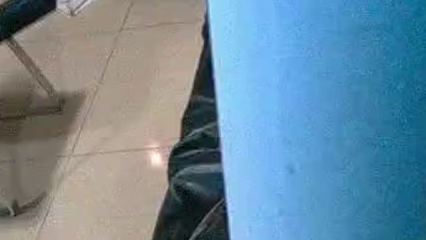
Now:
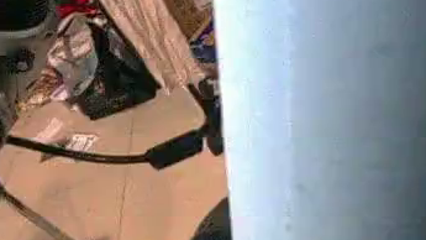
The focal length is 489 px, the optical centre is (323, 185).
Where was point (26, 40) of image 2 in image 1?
out of view
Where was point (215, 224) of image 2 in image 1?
on the gripper
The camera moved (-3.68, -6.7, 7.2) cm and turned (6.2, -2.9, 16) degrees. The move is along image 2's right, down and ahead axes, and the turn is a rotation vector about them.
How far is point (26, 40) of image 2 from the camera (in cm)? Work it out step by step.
Match in image 1: out of view, so can't triangulate
Depth ~ 20.9 cm
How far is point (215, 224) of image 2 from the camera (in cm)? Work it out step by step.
Match in image 1: it moves with the camera, so can't triangulate
Depth ~ 8.2 cm
